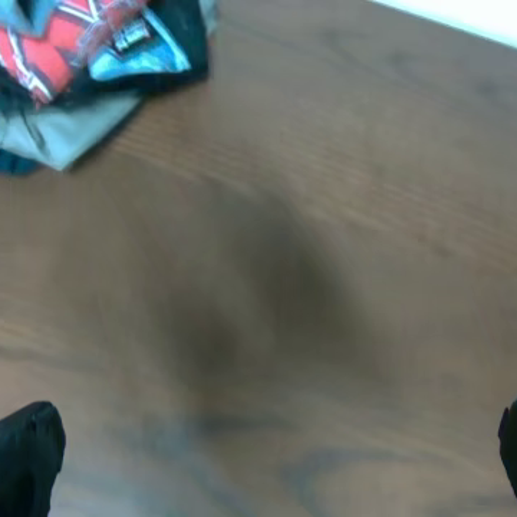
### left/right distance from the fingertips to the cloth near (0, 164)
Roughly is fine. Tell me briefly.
23 centimetres to the left.

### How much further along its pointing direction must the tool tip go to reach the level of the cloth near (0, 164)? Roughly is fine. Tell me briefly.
About 30 centimetres.

